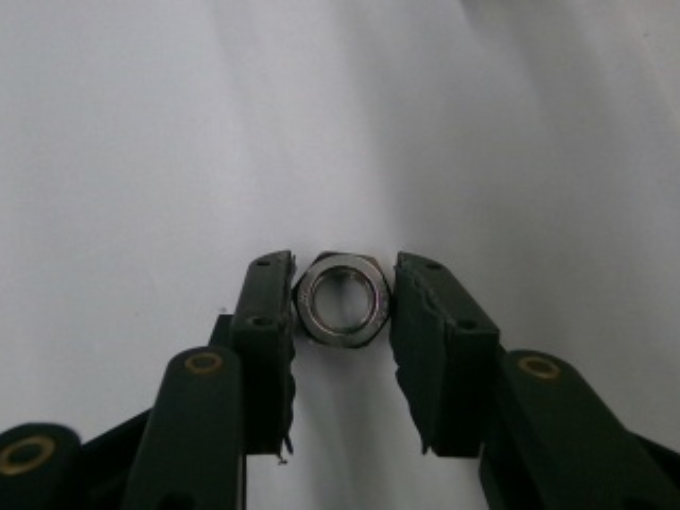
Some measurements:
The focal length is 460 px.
What's the distance to the steel hex nut at pixel (341, 298) from the camera position? Answer in centimetres. Number only.
9.8
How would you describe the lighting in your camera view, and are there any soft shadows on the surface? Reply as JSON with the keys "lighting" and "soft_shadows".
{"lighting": "dim", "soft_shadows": true}
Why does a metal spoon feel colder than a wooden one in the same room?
Metal conducts heat away from your skin faster than wood does, so it feels colder even at the same temperature.
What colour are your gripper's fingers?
My gripper's fingers are black.
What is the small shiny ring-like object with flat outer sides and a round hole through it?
A metal hex nut
